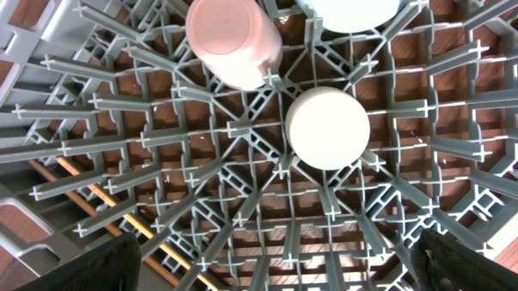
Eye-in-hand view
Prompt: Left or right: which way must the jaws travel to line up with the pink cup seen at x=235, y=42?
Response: Left.

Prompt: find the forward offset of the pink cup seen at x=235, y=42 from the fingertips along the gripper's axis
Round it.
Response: About 0.14 m.

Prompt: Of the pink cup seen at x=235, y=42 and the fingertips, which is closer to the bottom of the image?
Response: The fingertips.

